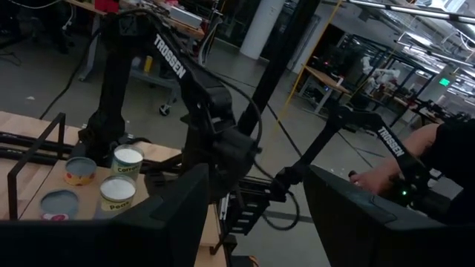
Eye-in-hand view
> how far r the fingers from the tin can at (117, 186)
In millimetres, please. No need to be exact. Tell me briefly.
Around 450 mm to the tin can at (117, 186).
